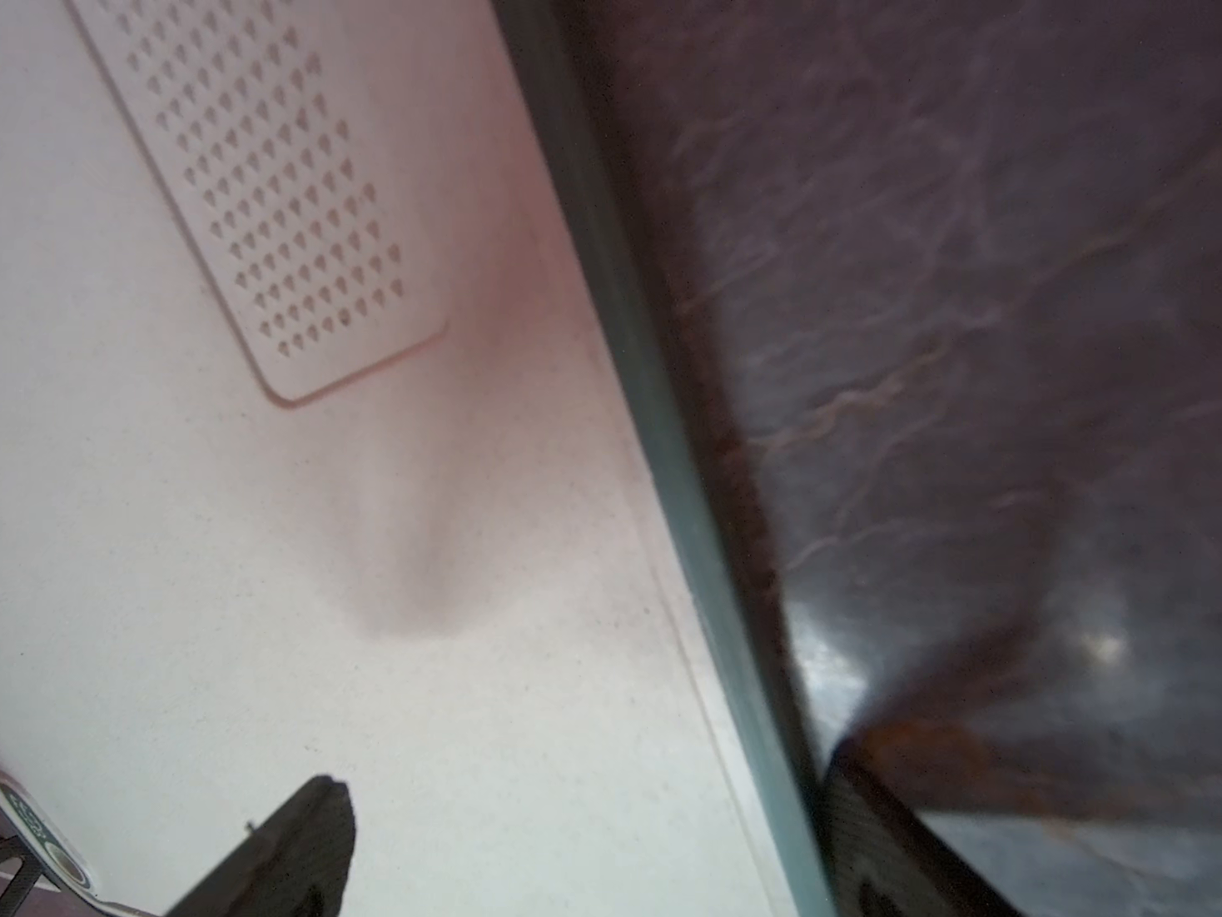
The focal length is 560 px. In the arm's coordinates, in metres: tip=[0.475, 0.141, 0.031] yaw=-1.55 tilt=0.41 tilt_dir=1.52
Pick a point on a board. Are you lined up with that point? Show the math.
Board: pixel (134, 517)
Going straight down, the gripper lands at: (607, 757)
Gap right in the image: about -0.109 m
Gap up in the image: about 0.028 m
Image right, in the arm's axes = (cos(yaw), sin(yaw)) = (cos(-1.55), sin(-1.55)) = (0.021, -1.000)
Image up, in the arm's axes = (-sin(yaw), cos(yaw)) = (1.000, 0.021)
Move = gap right * image right + gap up * image up = -0.109 * (0.021, -1.000) + 0.028 * (1.000, 0.021) = (0.026, 0.110) m
Goal = tip + move = (0.475, 0.141) + (0.026, 0.110) = (0.501, 0.251) m
Length of the move = sqrt(0.026^2 + 0.110^2) = 0.113 m
Lined up (within 0.02 m)? 0.113 >= 0.02, so no
